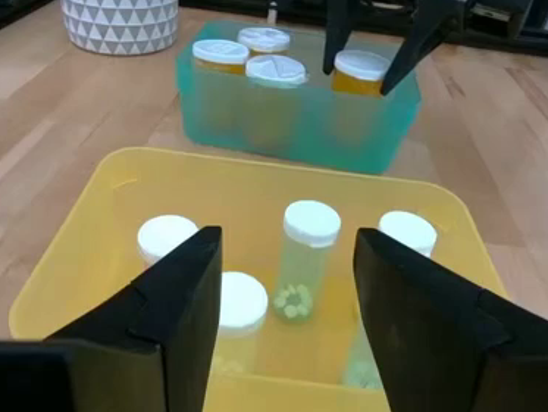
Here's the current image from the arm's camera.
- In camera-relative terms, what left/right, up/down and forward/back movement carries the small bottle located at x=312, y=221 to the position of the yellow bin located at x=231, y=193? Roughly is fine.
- 4 centimeters to the left; 1 centimeter up; 4 centimeters forward
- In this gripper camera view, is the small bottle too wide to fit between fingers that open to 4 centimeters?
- Nope
